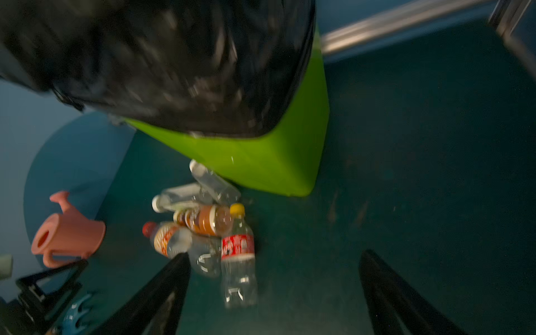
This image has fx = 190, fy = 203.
How much more must the gripper move forward for its fingers to be level with the yellow cap near (237,208) in centimeters? Tell me briefly. About 23.8 cm.
which way to nudge the arm for the yellow cap near (237,208), left or right
Tell me briefly. I'm going with left.
